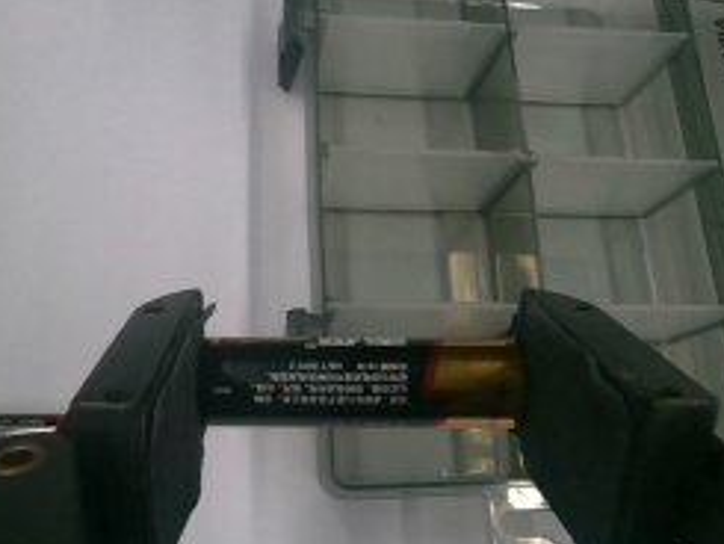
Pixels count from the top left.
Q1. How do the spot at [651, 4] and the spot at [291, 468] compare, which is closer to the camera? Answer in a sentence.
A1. Between the spot at [651, 4] and the spot at [291, 468], the one that comes first in depth is the spot at [291, 468].

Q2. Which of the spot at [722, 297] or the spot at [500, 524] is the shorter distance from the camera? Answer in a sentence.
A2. Of the two, the spot at [722, 297] and the spot at [500, 524], the one nearest the camera is the spot at [500, 524].

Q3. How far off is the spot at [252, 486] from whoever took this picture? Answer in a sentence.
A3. From the lens, the spot at [252, 486] is about 7.8 in away.

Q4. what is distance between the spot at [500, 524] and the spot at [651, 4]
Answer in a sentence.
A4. The straight-line distance between the spot at [500, 524] and the spot at [651, 4] is 7.8 in.

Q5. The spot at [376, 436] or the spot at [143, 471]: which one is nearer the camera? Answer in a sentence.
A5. Between the spot at [376, 436] and the spot at [143, 471], the lens is nearest to the spot at [143, 471].

